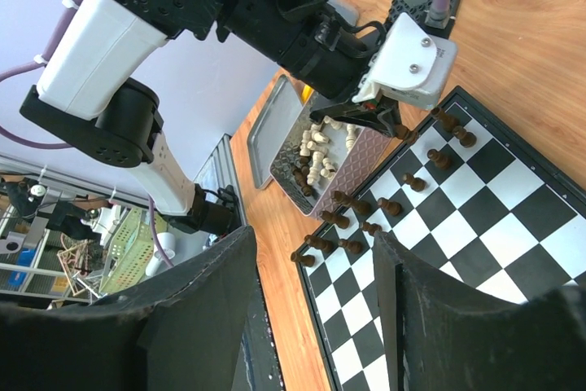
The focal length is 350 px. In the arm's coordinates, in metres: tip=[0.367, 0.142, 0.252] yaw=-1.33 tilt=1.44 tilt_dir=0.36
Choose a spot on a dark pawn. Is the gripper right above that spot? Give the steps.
Dark pawn: at (415, 182)
Where the gripper would land: (502, 309)
Error right in the image ≈ -0.055 m
Error up in the image ≈ 0.140 m
Image right, in the arm's axes = (cos(yaw), sin(yaw)) = (cos(-1.33), sin(-1.33)) = (0.238, -0.971)
Image up, in the arm's axes = (-sin(yaw), cos(yaw)) = (0.971, 0.238)
Move = error right × image right + error up × image up = -0.055 × (0.238, -0.971) + 0.140 × (0.971, 0.238) = (0.123, 0.087) m
Goal = tip + move = (0.367, 0.142) + (0.123, 0.087) = (0.490, 0.229) m
Distance to move = √(0.123² + 0.087²) = 0.151 m
Lined up (within 0.02 m)? 0.151 ≥ 0.02, so no
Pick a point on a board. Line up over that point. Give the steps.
Board: at (504, 224)
Where the gripper would land: (502, 309)
Error right in the image ≈ 0.018 m
Error up in the image ≈ 0.070 m
Image right, in the arm's axes = (cos(yaw), sin(yaw)) = (cos(-1.33), sin(-1.33)) = (0.238, -0.971)
Image up, in the arm's axes = (-sin(yaw), cos(yaw)) = (0.971, 0.238)
Move = error right × image right + error up × image up = 0.018 × (0.238, -0.971) + 0.070 × (0.971, 0.238) = (0.072, -0.001) m
Goal = tip + move = (0.367, 0.142) + (0.072, -0.001) = (0.439, 0.141) m
Distance to move = √(0.072² + (-0.001)²) = 0.072 m
Lined up already (within 0.02 m)? 0.072 ≥ 0.02, so no
